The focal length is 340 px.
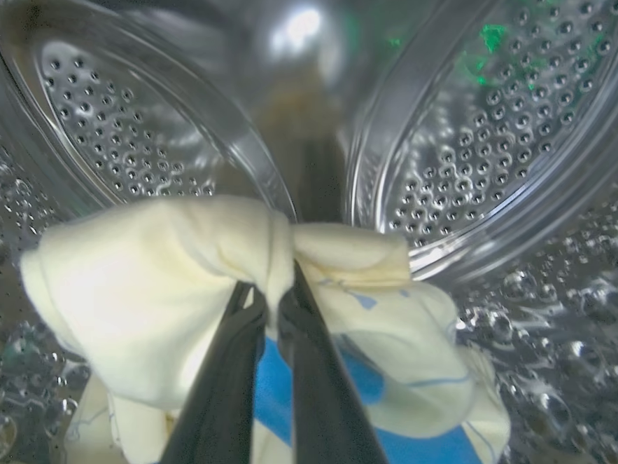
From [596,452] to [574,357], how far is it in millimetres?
55

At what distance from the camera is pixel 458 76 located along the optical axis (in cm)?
25.2

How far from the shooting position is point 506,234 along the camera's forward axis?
313 millimetres

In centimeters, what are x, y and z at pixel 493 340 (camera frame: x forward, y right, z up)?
(27.7, 14.1, -8.3)

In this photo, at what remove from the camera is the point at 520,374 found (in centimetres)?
24.9

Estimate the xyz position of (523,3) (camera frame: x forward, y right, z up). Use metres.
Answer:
(0.232, 0.147, 0.156)

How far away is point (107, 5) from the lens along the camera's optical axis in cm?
21.4

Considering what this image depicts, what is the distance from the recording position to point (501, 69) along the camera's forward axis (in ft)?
0.828

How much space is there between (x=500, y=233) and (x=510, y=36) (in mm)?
159

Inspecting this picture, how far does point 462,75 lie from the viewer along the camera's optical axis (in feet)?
0.825

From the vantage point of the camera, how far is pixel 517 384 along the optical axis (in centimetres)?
24.7

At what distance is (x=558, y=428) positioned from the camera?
0.218 meters
